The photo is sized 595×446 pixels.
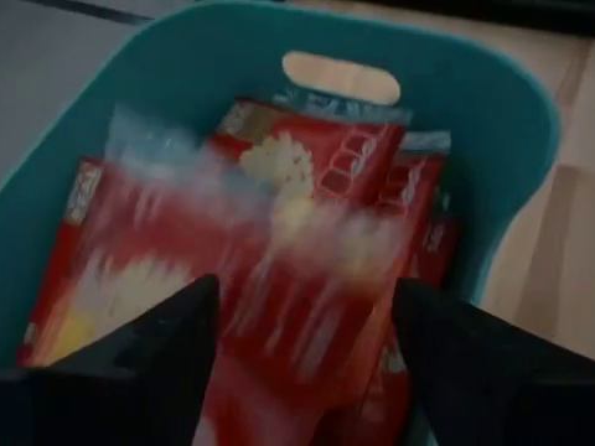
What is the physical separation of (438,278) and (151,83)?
0.156m

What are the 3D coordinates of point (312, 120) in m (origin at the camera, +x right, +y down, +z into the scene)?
(0.007, -0.047, 0.184)

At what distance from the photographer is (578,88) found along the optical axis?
27.9 cm

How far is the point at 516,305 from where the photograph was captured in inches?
8.74

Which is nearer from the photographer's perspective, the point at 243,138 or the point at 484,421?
the point at 484,421

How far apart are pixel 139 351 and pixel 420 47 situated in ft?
0.499

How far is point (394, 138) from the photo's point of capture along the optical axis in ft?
0.567

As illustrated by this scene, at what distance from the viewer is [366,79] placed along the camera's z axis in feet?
0.611

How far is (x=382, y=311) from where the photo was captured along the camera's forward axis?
0.495 ft

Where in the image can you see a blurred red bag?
(286, 268)

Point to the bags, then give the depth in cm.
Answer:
(374, 156), 16.9 cm

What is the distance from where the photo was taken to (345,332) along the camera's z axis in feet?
0.469

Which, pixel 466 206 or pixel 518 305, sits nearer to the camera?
pixel 466 206

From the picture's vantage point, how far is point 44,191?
0.161 metres

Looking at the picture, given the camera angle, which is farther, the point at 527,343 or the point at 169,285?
the point at 169,285

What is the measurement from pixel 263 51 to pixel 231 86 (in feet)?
0.090

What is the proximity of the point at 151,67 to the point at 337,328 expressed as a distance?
14.3cm

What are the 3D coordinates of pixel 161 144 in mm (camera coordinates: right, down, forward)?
(-44, -26, 129)

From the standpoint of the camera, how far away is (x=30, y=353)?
147 mm
